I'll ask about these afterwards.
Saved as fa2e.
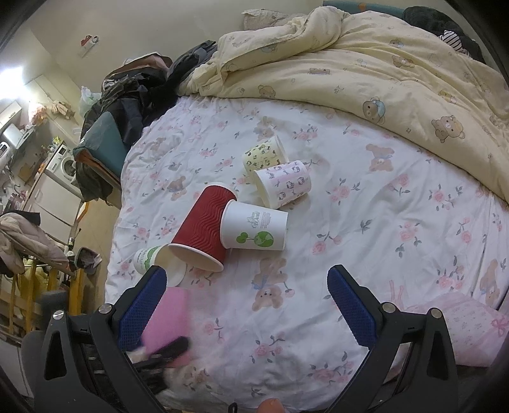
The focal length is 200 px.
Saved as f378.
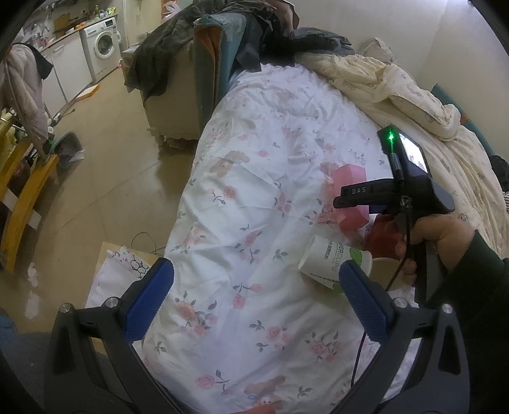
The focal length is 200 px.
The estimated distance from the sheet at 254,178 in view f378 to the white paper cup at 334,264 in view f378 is 16.5 centimeters.
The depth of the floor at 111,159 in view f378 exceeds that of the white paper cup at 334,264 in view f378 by 66.6 centimeters.
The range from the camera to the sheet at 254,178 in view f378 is 29.0 centimeters.
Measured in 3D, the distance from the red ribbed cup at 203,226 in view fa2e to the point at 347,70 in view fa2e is 47.6 centimeters.
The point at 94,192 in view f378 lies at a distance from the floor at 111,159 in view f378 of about 22.4 centimeters.
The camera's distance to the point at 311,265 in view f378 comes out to 22.2 centimeters.
